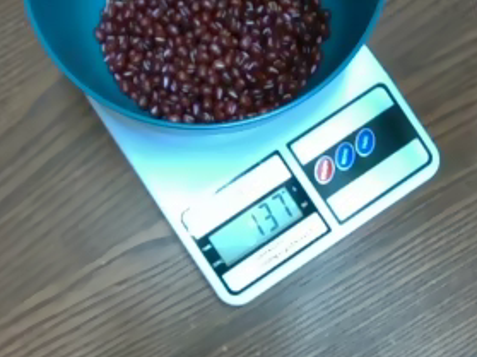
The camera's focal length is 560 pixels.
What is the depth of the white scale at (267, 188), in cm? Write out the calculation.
Real span ≈ 15.0 cm
Edge pixels: (161, 207), (377, 63)
Span in the image = sqrt((377 - 161)^2 + (207 - 63)^2) = 260 px
Distance from the camera = focal length * real span / span in the image = 560 * 15.0 / 260 = 32.3 cm
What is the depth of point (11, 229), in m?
0.333
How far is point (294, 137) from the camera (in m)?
0.317
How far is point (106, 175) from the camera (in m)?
0.337
